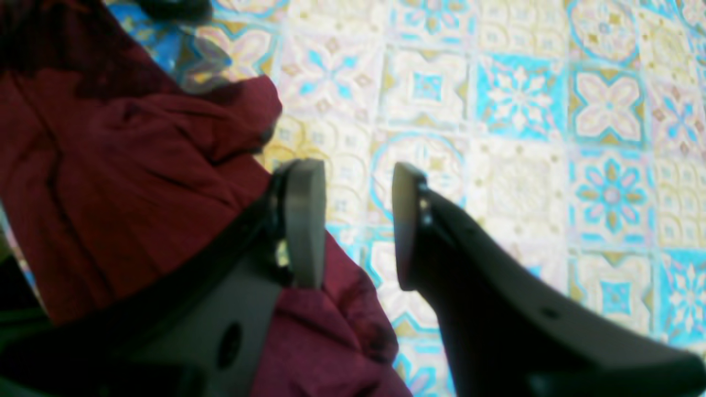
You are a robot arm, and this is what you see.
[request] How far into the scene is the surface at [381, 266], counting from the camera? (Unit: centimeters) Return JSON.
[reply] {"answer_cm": 24.1}
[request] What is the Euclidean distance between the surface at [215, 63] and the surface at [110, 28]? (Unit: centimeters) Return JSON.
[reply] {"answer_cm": 9.2}
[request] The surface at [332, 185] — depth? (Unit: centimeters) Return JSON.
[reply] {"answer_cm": 24.8}
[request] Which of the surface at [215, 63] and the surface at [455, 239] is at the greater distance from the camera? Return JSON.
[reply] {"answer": "surface at [215, 63]"}
